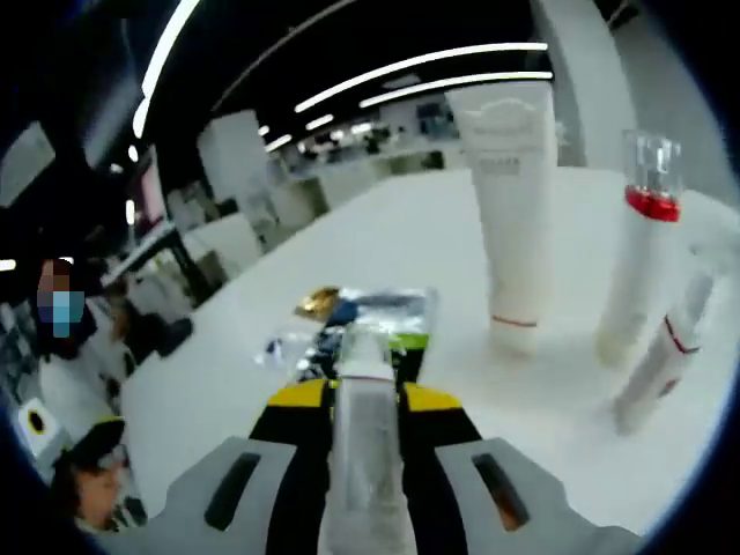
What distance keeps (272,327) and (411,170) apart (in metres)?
2.980

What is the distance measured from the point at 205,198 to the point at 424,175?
14.594 ft

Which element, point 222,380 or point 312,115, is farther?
point 312,115

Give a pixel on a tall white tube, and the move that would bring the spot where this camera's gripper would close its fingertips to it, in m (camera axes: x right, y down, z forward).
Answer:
(509,195), offset (0.065, -0.099, -0.017)

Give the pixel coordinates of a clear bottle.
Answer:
[361,445]

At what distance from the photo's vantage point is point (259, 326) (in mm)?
315

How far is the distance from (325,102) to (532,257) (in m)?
5.101

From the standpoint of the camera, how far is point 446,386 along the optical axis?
0.167 m

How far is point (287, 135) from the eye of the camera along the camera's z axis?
13.648 feet

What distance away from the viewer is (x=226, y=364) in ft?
0.864

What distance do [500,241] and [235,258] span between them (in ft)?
6.834

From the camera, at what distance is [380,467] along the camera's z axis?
65 millimetres

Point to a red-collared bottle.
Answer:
(641, 249)

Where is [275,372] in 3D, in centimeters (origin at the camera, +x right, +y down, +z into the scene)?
(-9.6, 10.0, 23.2)

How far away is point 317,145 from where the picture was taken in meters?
4.296

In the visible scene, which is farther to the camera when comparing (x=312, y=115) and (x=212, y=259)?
(x=312, y=115)

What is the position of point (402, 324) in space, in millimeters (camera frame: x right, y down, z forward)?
(35, 46, 238)

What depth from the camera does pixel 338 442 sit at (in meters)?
0.076

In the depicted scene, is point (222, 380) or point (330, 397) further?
point (222, 380)

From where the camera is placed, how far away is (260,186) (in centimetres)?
388.0
